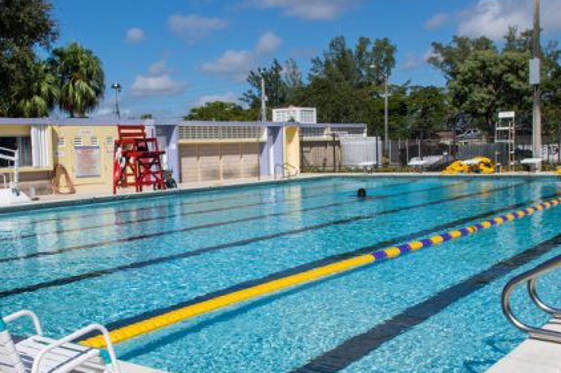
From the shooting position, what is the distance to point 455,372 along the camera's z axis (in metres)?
4.81

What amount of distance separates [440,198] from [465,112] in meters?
30.8

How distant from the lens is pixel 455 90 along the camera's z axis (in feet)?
154

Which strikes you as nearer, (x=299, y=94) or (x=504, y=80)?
(x=504, y=80)

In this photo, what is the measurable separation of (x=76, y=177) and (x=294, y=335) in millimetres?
17565

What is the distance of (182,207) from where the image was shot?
56.3 ft

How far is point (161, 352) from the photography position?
5.30 m

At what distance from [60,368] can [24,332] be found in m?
3.11

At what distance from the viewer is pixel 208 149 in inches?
1090

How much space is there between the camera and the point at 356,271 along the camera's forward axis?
8.30 m

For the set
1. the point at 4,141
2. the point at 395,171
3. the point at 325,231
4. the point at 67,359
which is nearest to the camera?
the point at 67,359

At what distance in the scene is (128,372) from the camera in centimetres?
361

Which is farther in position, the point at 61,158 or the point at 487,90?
the point at 487,90

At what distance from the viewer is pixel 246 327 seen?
5.94 meters

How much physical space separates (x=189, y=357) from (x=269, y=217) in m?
9.28

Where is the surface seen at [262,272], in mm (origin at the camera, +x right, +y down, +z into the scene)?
(-236, 1104, 8282)

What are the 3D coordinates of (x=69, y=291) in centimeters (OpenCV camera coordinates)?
(-247, 123, 742)

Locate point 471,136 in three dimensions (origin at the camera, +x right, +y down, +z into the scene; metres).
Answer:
(13.60, -3.59, 48.17)

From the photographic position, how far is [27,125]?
20.1 meters

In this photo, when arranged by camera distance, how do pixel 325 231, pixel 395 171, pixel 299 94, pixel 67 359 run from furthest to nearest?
1. pixel 299 94
2. pixel 395 171
3. pixel 325 231
4. pixel 67 359

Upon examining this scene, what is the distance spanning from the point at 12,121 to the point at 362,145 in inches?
762

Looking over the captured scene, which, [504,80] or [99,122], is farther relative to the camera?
[504,80]

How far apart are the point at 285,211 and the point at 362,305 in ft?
29.6
